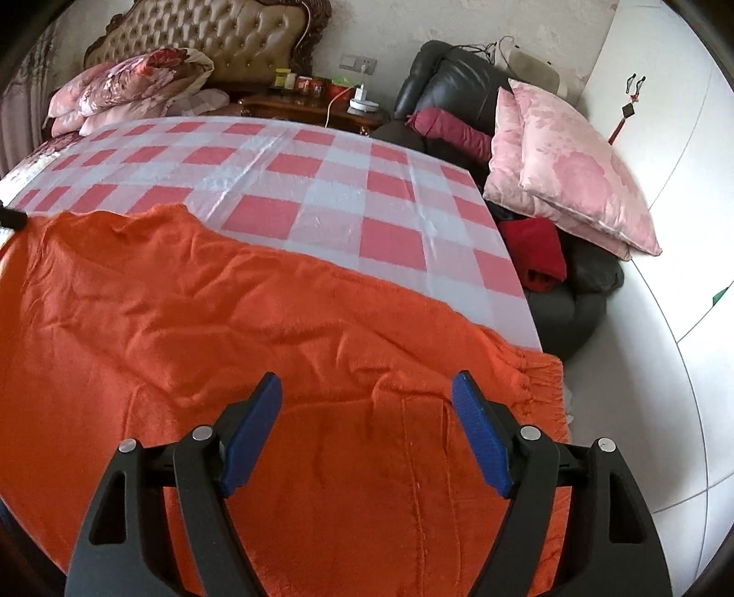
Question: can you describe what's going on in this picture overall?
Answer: a gripper with blue-padded fingers is reaching toward an orange piece of fabric spread over a surface with a red and white checkered cover. behind it is a bedroom with a tufted headboard, folded bedding, a wooden nightstand and a black armchair holding pink pillows. white panels run along the right side, with a small red tassel ornament hanging on them.

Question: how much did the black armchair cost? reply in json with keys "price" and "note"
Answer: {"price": null, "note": "can't tell the price of the armchair from a photo"}

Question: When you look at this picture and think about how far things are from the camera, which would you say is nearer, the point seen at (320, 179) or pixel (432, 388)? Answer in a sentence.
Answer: The nearer to the camera, of the point seen at (320, 179) and pixel (432, 388), is pixel (432, 388).

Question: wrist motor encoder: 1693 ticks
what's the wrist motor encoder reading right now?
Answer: the wrist motor encoder reads 1693 ticks.

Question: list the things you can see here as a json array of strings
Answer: ["orange garment", "checkered cover", "gripper fingers", "black armchair", "pink pillows", "dark red cloth", "wooden nightstand", "tufted headboard", "folded bedding", "wall outlet", "white cable", "hanging red tassel ornament", "curtain", "white panels"]

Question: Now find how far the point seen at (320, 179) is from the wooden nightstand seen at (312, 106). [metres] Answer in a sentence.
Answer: Going straight from the wooden nightstand seen at (312, 106) to the point seen at (320, 179) covers 0.876 metres.

